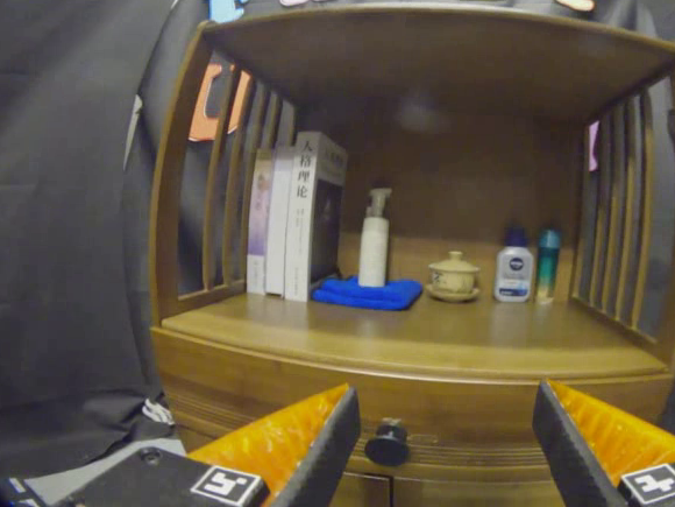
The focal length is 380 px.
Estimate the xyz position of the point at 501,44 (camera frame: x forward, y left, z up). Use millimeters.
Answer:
(324, -161, 267)

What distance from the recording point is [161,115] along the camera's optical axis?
1100 mm

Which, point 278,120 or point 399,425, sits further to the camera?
point 278,120

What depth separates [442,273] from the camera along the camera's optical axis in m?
0.566

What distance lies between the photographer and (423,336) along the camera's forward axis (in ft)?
1.322

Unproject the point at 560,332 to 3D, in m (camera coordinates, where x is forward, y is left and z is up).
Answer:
(0.386, -0.262, -0.115)

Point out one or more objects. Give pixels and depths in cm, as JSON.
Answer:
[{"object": "small lidded pot", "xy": [453, 276], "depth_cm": 55.8}, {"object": "dark round knob", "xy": [388, 443], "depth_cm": 29.3}, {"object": "folded blue cloth", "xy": [368, 293], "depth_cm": 52.5}, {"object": "countertop stand books", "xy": [293, 219], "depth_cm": 53.8}, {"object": "wooden cabinet", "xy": [414, 365], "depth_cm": 32.0}, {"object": "pump bottle", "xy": [375, 240], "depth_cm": 61.7}]

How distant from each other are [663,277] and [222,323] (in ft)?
3.306

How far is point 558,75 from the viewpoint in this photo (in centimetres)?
36.6

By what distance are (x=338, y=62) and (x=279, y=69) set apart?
0.093 metres

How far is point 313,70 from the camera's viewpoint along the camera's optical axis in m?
0.484

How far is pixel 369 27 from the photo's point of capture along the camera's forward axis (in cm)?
33.6

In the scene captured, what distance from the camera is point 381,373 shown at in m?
0.315

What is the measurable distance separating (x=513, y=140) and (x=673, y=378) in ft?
1.693

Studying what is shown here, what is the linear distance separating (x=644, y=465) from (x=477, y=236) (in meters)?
0.586

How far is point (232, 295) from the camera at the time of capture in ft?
1.787

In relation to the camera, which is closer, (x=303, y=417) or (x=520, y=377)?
(x=303, y=417)

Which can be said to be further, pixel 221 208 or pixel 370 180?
pixel 370 180
